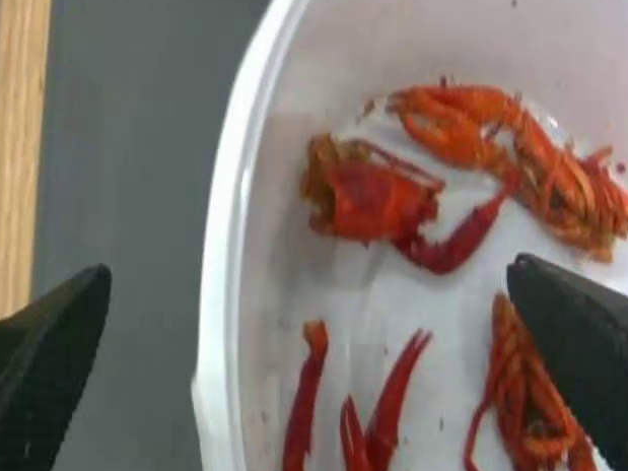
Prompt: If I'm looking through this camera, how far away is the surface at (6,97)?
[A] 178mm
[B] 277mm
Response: [A]

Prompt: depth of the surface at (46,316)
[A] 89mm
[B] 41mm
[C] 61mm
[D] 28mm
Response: [A]

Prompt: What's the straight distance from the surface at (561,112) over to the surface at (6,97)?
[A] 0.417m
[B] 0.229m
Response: [B]

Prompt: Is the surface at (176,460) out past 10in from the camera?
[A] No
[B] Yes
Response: [A]

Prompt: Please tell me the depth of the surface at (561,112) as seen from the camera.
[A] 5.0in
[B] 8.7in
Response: [B]

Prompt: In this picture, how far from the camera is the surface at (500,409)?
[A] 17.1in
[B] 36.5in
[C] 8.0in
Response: [C]

